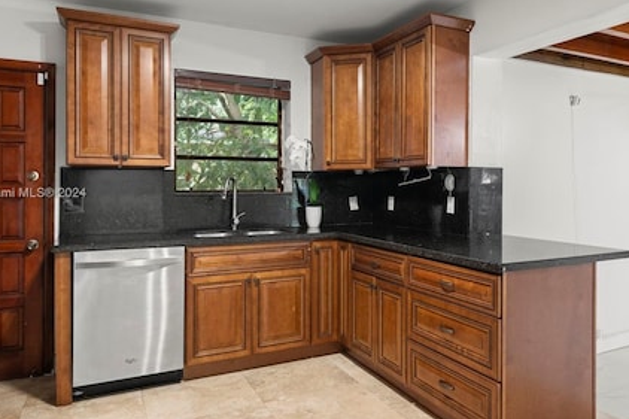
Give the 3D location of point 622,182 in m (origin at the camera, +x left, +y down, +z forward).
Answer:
(-2.76, -0.24, 4.32)

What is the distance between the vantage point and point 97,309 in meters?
3.25

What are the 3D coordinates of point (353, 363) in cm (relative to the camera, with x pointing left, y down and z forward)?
(-29, 110, 373)

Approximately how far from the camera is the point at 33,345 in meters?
3.74

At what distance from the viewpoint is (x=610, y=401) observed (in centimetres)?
305

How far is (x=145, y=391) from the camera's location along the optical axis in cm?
338

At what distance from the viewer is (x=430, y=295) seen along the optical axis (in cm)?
281

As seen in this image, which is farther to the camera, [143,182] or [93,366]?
[143,182]

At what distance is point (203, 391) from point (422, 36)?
270 centimetres

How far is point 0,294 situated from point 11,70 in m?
1.48

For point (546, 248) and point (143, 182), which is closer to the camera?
point (546, 248)

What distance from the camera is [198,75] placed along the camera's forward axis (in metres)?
4.06

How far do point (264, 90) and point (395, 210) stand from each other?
150 cm

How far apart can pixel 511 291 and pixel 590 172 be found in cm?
247

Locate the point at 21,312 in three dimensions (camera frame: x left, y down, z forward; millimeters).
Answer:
(1946, 685, 3729)

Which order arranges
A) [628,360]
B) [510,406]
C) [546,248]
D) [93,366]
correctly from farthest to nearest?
[628,360] → [93,366] → [546,248] → [510,406]

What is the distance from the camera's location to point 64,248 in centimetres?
317

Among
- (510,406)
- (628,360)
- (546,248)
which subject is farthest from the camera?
(628,360)

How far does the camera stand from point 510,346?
229 cm

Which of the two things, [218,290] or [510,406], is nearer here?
[510,406]

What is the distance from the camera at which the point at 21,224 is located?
371 centimetres

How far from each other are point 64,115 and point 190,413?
218 centimetres

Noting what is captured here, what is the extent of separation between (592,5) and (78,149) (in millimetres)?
3168
